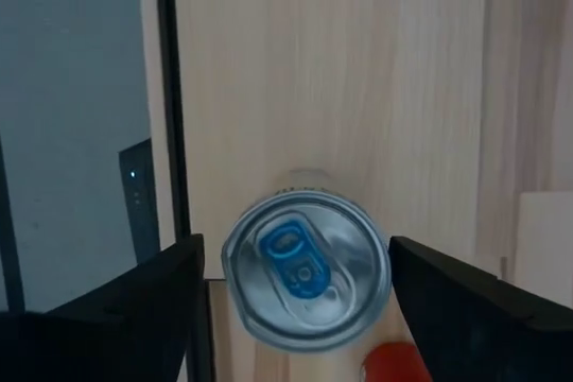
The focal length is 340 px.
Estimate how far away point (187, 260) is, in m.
0.084
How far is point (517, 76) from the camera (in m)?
0.252
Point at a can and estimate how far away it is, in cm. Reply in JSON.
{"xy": [305, 255], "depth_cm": 10.3}
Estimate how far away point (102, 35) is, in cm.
112.8
